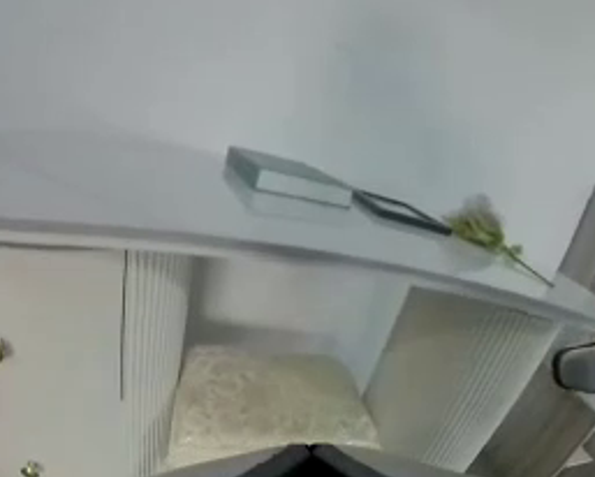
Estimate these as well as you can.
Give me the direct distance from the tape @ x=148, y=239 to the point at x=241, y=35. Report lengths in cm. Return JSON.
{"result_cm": null}
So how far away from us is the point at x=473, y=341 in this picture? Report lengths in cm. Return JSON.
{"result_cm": 51.6}
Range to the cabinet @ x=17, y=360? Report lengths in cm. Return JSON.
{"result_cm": 31.6}
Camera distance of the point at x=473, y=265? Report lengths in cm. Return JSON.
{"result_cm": 44.2}
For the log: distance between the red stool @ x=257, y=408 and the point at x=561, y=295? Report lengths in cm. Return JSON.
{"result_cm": null}
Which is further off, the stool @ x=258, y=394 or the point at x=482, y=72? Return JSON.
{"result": "point at x=482, y=72"}
